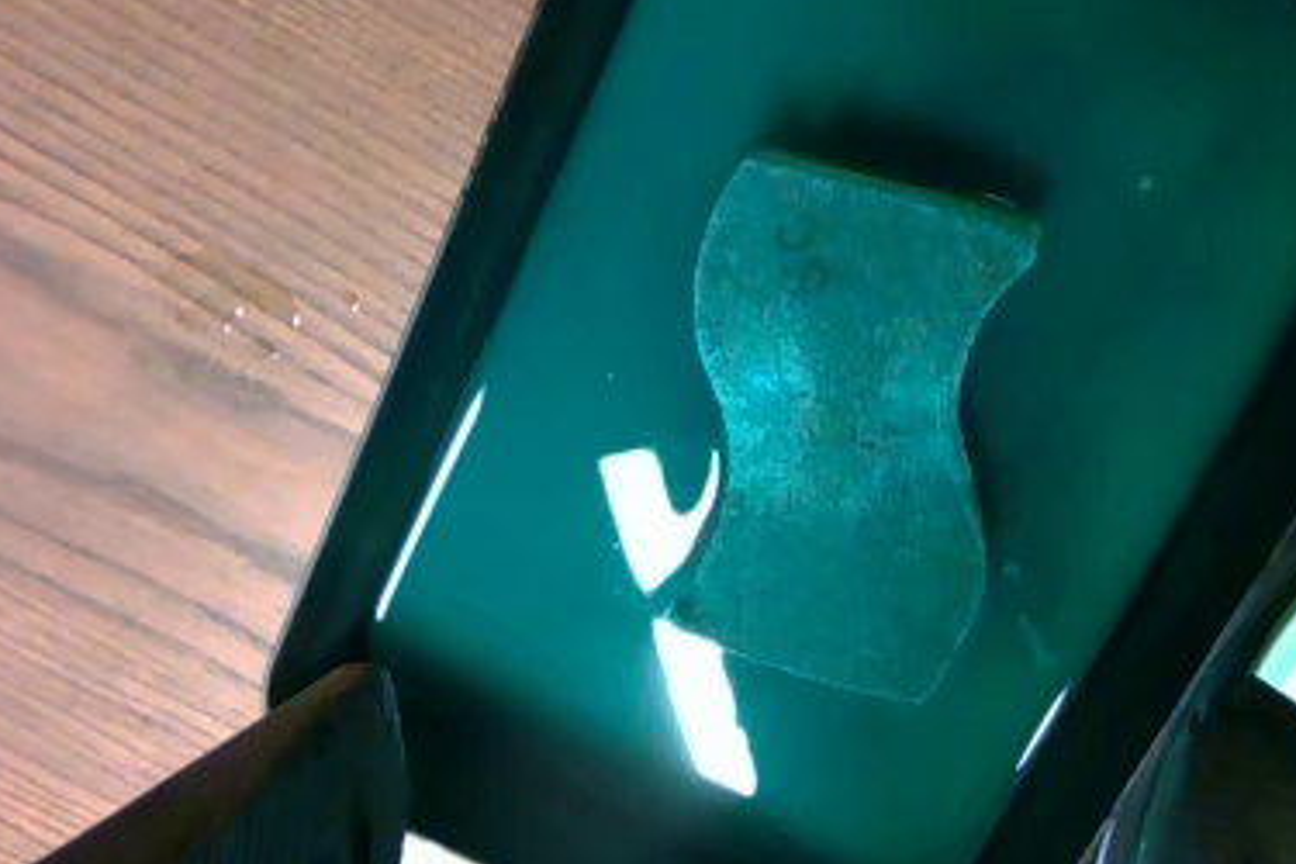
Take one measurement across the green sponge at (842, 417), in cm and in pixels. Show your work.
True span ~ 11.8 cm
Opposite edges: (803, 674), (878, 182)
Span in the image = sqrt((878 - 803)**2 + (674 - 182)**2) = 498 px
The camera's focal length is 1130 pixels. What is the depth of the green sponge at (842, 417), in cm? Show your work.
Depth = focal length * true span / span in the image = 1130 * 11.8 / 498 = 26.8 cm
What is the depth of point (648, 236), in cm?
27.4
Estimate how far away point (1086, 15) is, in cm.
25.6
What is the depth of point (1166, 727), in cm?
26.7
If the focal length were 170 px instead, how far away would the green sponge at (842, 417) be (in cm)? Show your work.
Depth = focal length * true span / span in the image = 170 * 11.8 / 498 = 4.0 cm
